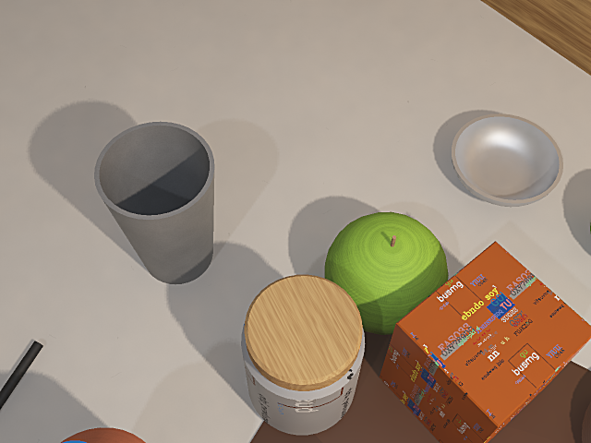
closer to camera: the bowl at (x=506, y=160) or the box at (x=481, y=348)?
box
The jar at (x=302, y=353) further away than the cup at (x=158, y=185)? (Y/N)
N
Is the distance from the camera to pixel (x=496, y=399) greater than the distance to pixel (x=358, y=298)? (Y/N)
N
Find which of pixel (x=155, y=3) and pixel (x=522, y=295) lies farther from the camera.
pixel (x=155, y=3)
Pixel (x=152, y=166): less than 200 mm from camera? (Y/N)
N
checking depth order, pixel (x=533, y=312) or pixel (x=140, y=65) nearer the camera?
pixel (x=533, y=312)
